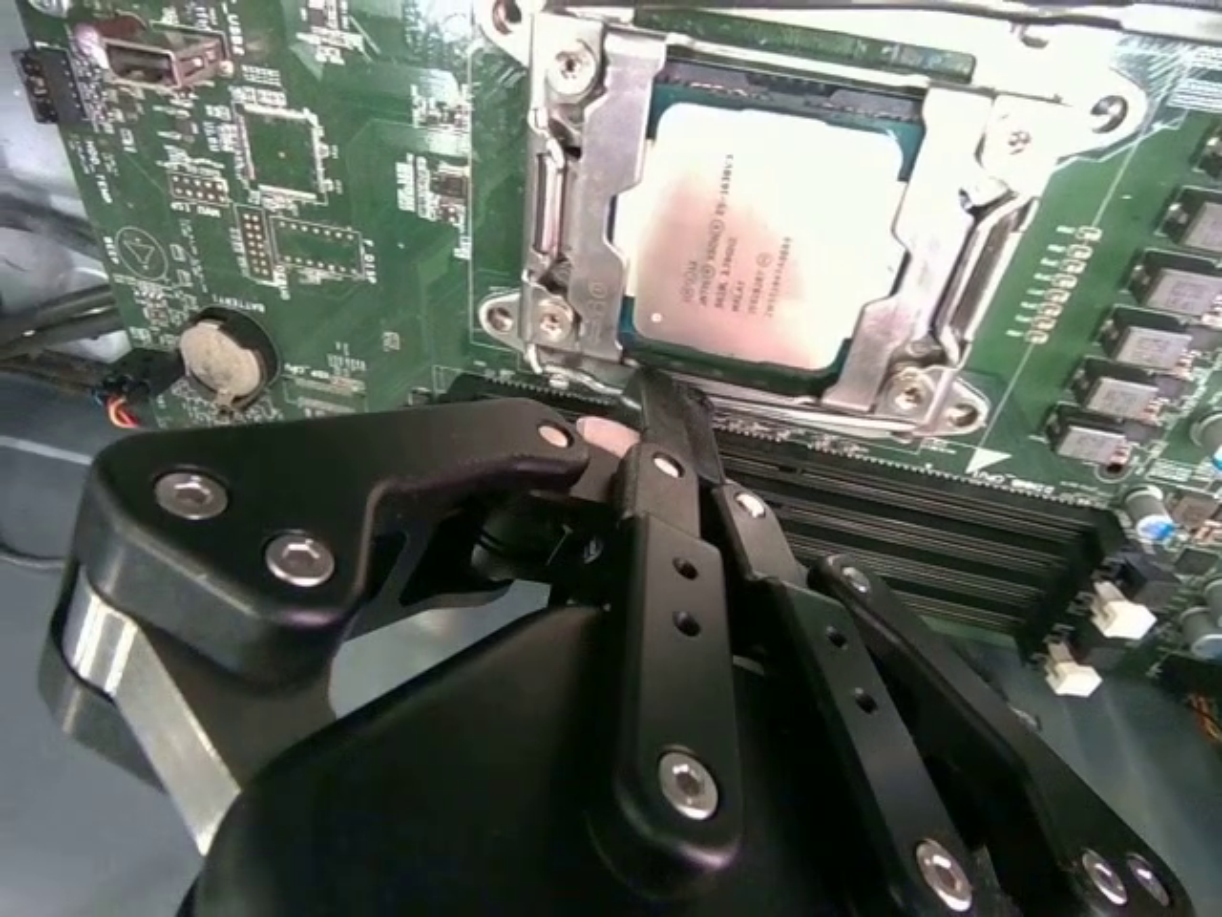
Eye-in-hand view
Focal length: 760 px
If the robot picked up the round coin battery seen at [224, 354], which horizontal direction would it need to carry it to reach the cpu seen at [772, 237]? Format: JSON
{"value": "right"}
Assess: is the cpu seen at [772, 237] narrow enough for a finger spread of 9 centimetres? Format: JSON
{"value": true}
